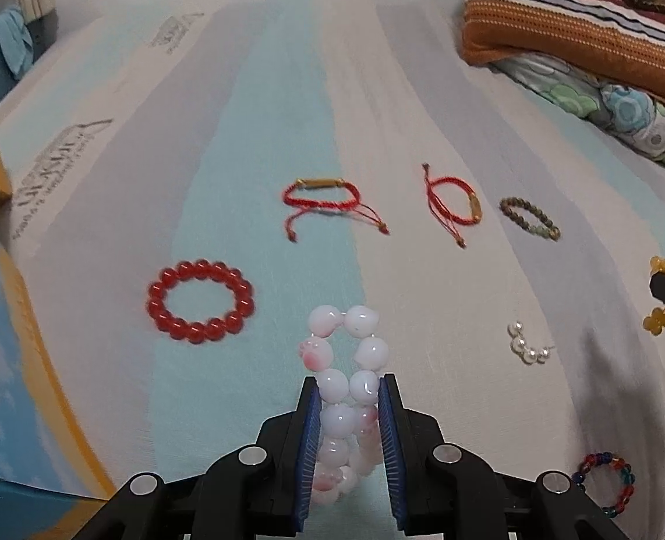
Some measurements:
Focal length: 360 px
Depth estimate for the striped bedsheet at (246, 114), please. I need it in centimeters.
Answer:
43.3
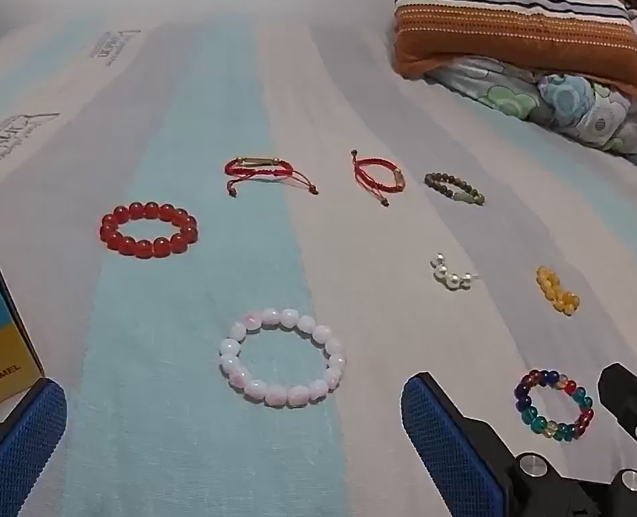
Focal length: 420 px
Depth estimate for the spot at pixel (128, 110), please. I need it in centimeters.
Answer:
54.5
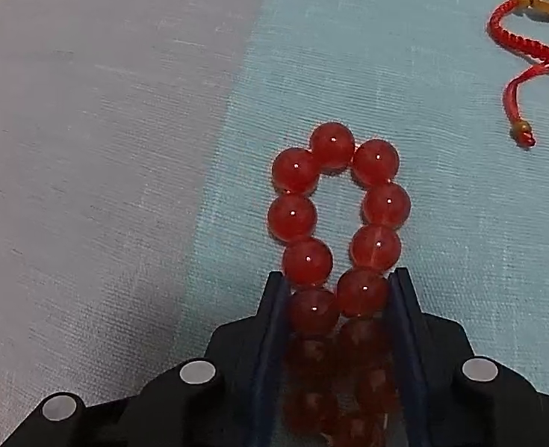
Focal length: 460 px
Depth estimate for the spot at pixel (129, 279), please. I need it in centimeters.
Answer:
12.9
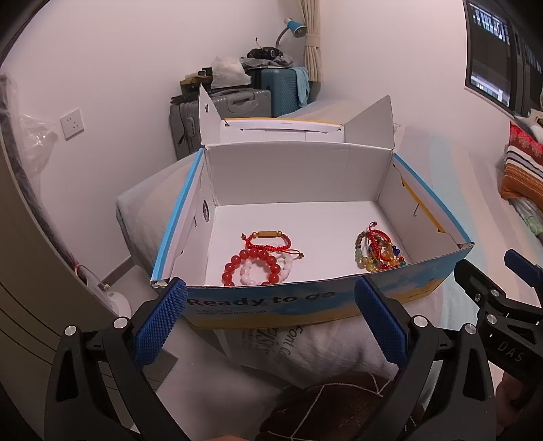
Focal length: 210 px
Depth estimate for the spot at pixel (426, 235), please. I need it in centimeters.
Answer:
25.0
